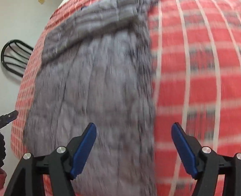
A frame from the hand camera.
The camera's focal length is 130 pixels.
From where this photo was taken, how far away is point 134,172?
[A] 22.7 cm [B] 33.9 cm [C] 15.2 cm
[C]
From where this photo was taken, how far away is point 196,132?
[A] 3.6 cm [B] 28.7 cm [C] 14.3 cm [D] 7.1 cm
[C]
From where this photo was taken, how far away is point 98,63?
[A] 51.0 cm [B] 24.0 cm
[B]
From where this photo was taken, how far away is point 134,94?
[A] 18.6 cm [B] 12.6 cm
[A]
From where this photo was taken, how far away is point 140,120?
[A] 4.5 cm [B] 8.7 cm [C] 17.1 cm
[C]
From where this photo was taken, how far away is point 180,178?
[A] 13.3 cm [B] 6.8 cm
[A]
